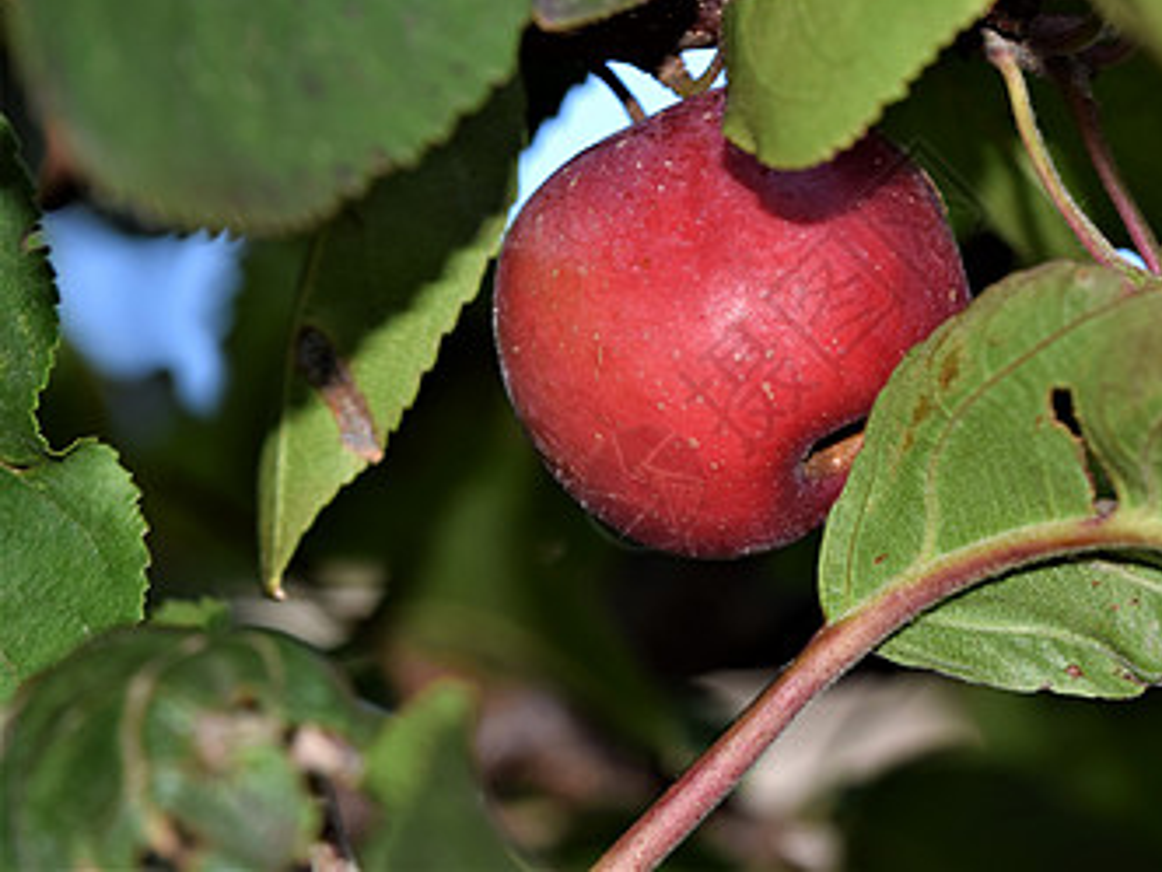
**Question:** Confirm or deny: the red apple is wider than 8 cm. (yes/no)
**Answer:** no

